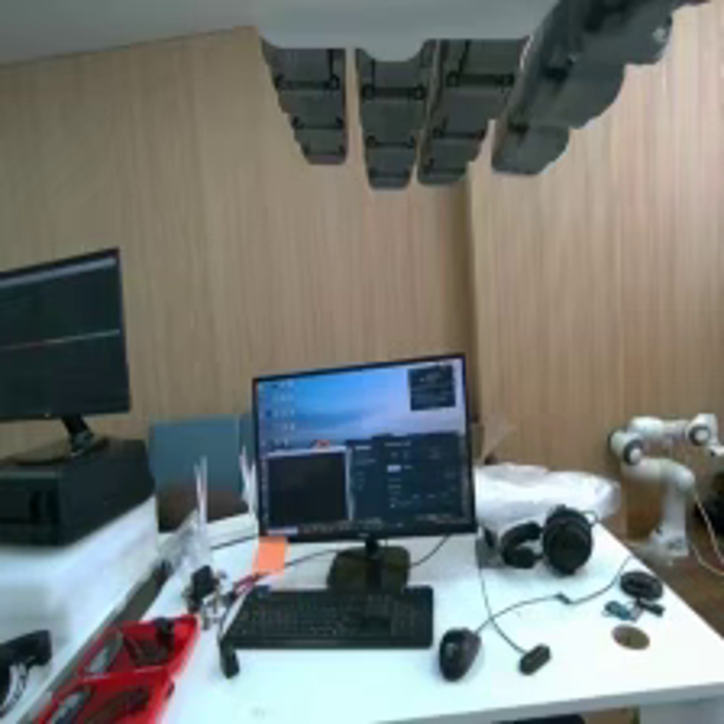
Between pixel 680,111 and the monitor at 363,454, which is at greater depth?
=> pixel 680,111
Which one is closer to the lens, pixel 408,586 or pixel 185,82, in this image?
=> pixel 408,586
Measure the monitor at 363,454 to pixel 479,654, straight line.
=> 0.42 metres
